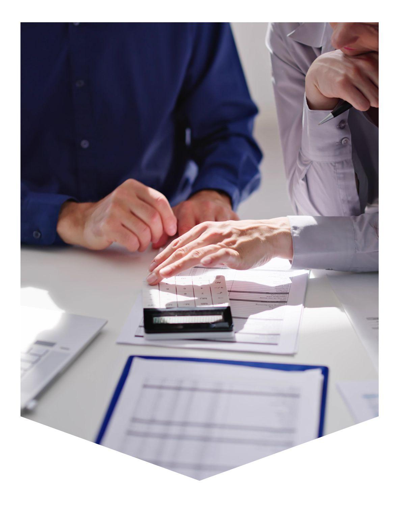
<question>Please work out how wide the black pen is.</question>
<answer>I'd estimate 1.0 centimeters.</answer>
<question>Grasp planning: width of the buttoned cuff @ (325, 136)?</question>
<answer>Approximately 8.2 centimeters.</answer>
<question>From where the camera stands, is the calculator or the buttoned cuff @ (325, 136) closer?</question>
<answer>Closer: the calculator</answer>
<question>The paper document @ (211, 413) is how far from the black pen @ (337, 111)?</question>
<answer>I'd say 46.3 centimeters.</answer>
